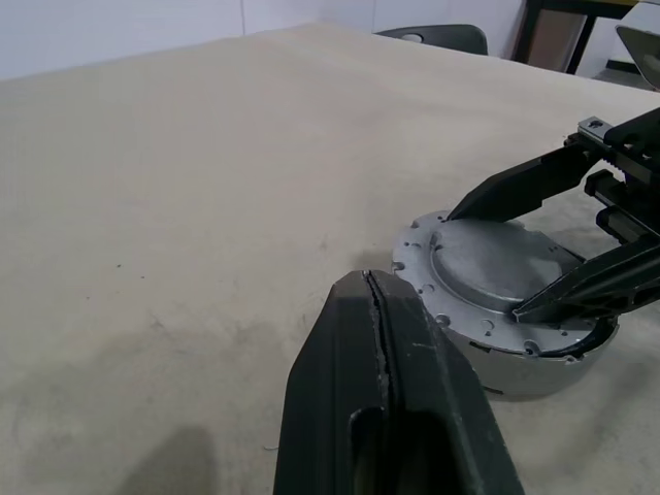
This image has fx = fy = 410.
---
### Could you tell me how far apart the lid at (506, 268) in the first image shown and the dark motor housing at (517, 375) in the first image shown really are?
It comes to 4.6 cm.

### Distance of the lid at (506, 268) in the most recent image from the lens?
Depth: 17.7 cm.

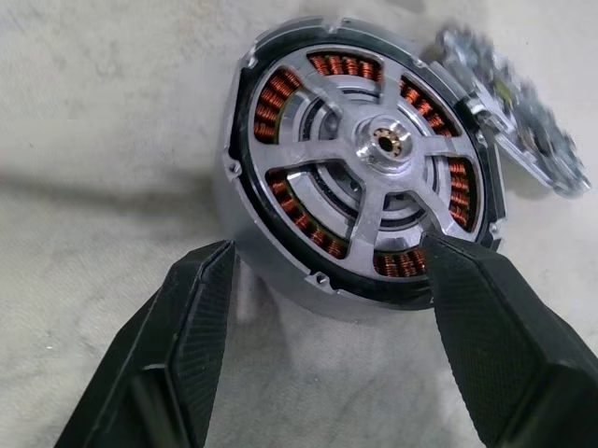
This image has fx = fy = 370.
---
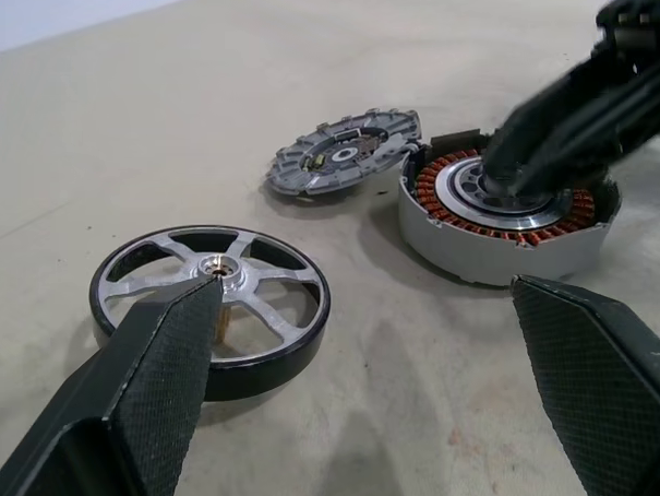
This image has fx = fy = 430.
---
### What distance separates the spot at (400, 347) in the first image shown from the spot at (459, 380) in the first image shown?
Roughly 1.0 cm.

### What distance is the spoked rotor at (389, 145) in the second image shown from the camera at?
The depth is 11.6 cm.

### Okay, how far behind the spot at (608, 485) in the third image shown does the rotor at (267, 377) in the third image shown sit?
6.4 cm more distance.

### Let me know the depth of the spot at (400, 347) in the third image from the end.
I'd say 6.6 cm.

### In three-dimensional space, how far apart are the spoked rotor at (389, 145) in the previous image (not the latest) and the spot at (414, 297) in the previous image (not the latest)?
Around 4.7 cm.

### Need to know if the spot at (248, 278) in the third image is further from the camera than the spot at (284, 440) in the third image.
Yes.

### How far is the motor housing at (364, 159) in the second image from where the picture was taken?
I'd estimate 11.1 cm.

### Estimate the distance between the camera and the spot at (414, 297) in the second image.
It's about 10.4 cm away.

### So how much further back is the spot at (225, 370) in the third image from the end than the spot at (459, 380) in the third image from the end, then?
11.1 cm behind.

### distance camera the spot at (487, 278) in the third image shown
About 17.5 cm from the camera.

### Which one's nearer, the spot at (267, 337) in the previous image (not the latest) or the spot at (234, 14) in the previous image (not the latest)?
The spot at (267, 337) in the previous image (not the latest), I think.

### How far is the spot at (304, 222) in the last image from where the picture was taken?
It's 21.1 cm away.

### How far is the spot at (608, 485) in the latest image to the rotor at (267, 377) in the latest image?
Best guess: 9.0 cm.

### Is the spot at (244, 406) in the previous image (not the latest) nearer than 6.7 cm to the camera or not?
No.

